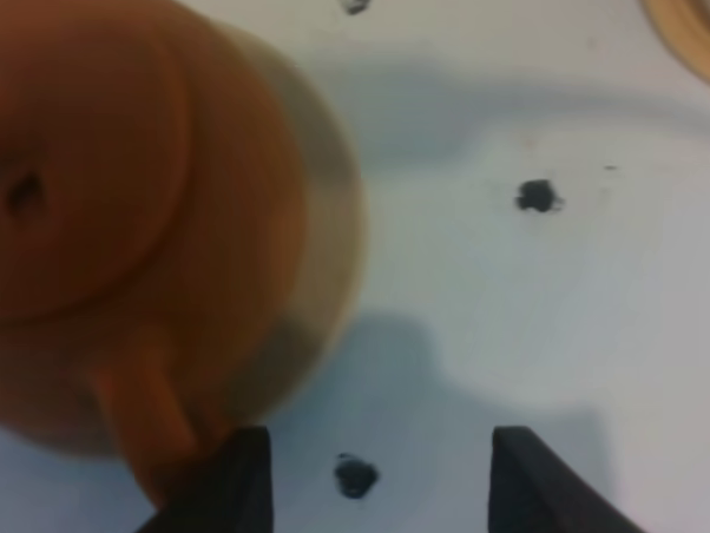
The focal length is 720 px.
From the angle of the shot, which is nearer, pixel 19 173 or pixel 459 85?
pixel 19 173

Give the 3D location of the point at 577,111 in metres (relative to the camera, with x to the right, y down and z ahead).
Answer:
(0.057, -0.040, 0.185)

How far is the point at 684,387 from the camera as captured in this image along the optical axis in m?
0.170

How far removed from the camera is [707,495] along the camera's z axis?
0.543 ft

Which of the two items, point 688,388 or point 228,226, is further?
point 688,388

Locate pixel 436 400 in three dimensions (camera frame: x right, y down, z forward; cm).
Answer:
(2.0, 3.2, 17.2)

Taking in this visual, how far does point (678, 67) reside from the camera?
7.32 inches

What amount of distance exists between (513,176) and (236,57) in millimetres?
79

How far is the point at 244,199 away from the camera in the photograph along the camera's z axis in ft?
0.400

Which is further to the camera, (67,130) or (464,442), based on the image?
(464,442)

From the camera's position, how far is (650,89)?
18.5cm

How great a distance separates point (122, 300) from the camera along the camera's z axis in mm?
111

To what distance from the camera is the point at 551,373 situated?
172mm

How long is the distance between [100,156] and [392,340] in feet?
0.286

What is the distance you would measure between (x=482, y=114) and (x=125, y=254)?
0.108 meters

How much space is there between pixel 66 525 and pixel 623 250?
0.487 feet

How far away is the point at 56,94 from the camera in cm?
11.1

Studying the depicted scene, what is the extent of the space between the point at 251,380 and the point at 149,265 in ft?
0.214

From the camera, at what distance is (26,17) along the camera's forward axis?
115 millimetres

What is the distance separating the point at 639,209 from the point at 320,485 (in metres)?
0.103

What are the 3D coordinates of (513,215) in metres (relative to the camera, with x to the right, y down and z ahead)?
(0.040, -0.013, 0.180)
